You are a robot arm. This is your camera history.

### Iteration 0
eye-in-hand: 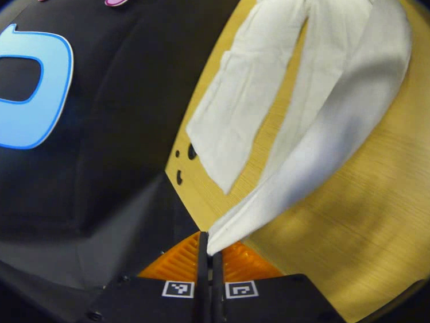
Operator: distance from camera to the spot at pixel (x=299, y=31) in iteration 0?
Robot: 9.2 inches

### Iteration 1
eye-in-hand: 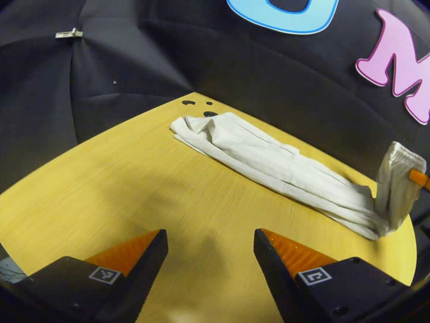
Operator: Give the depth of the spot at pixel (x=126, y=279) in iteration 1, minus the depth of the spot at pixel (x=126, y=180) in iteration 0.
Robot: -17.4 inches
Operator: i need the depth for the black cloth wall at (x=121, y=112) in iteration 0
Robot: 15.6 inches
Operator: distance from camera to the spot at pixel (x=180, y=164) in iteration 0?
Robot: 20.5 inches
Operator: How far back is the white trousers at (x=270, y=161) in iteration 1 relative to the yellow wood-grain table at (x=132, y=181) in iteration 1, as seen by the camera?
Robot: 5.2 inches
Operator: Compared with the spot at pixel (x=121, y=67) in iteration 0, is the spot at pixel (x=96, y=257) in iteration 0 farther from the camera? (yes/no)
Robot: yes
